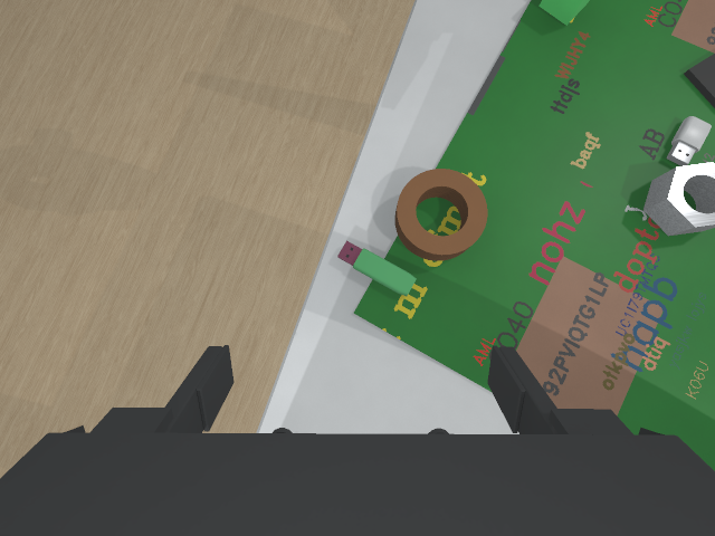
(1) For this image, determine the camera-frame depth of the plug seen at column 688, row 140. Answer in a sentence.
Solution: The plug seen at column 688, row 140 sits about 24.1 centimetres away.
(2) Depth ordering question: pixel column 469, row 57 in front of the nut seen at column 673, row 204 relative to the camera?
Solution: No
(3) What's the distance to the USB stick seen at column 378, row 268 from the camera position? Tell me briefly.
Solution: Depth: 23.4 centimetres.
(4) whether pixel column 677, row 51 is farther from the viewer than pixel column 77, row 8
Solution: No
